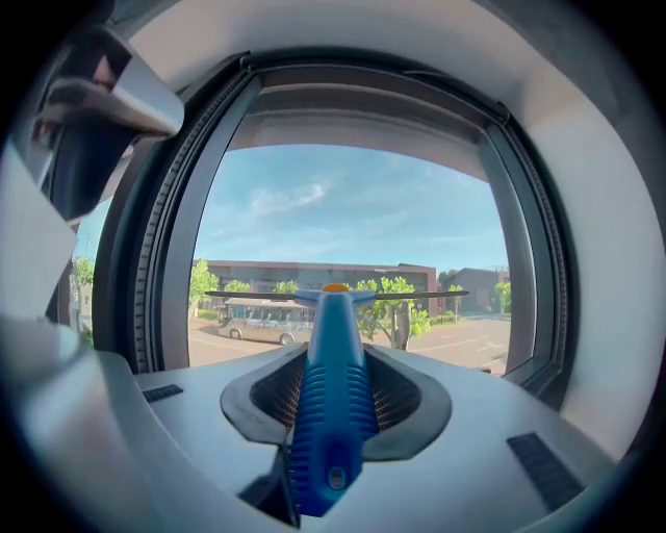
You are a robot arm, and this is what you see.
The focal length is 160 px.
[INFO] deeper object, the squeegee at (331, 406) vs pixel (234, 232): pixel (234, 232)
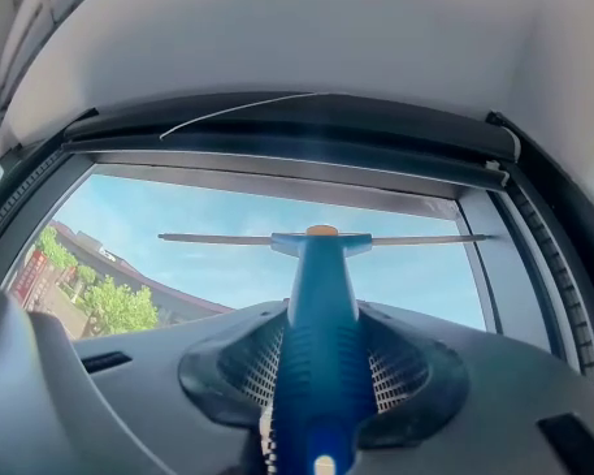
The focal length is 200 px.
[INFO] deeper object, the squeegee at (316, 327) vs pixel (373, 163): pixel (373, 163)
